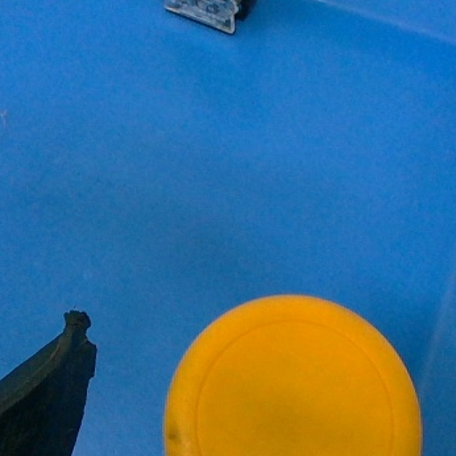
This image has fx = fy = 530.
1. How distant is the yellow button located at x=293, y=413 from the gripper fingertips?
2.6 cm
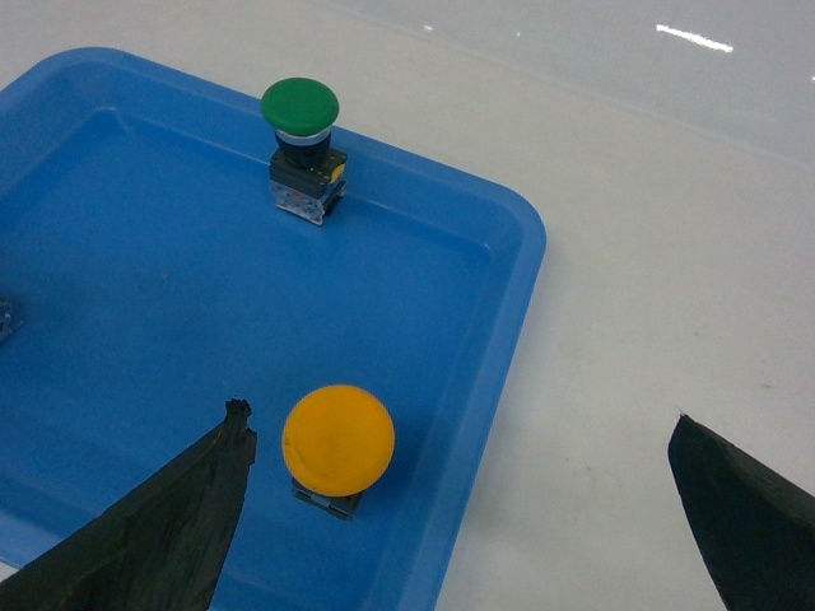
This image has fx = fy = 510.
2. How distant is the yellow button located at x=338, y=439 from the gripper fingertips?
8.2 cm
